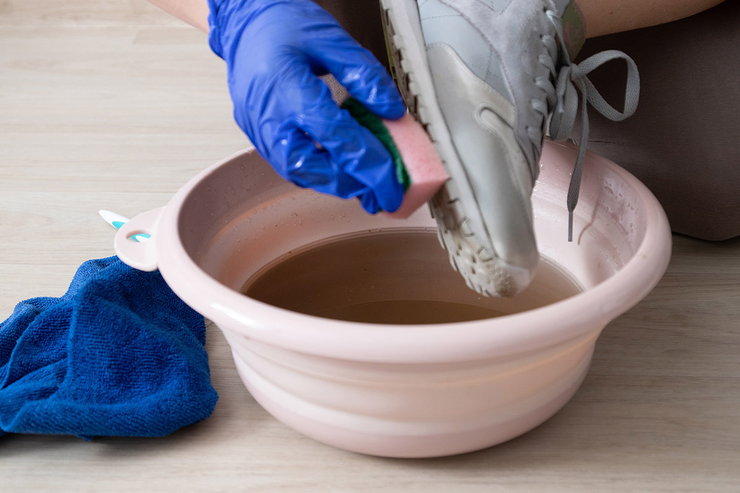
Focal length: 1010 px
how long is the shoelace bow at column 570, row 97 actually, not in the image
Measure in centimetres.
15.9 cm

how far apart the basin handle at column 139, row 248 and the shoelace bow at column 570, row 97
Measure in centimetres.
32.2 cm

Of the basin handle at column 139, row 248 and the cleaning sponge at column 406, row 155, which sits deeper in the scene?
the basin handle

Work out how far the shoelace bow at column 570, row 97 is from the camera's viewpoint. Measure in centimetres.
70.1 cm

